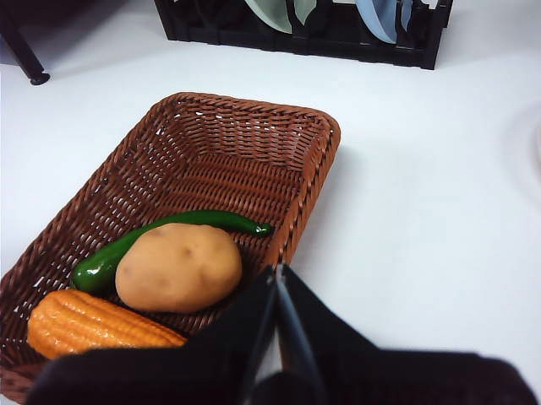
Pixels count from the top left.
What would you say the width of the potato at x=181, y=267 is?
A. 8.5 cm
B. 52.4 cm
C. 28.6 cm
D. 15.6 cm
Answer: A
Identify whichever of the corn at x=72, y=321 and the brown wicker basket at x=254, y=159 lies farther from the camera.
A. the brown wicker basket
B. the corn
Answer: A
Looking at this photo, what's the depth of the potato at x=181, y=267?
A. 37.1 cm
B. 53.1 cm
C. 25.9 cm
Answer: C
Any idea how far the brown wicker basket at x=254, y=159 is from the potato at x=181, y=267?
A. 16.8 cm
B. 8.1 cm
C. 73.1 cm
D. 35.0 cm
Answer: A
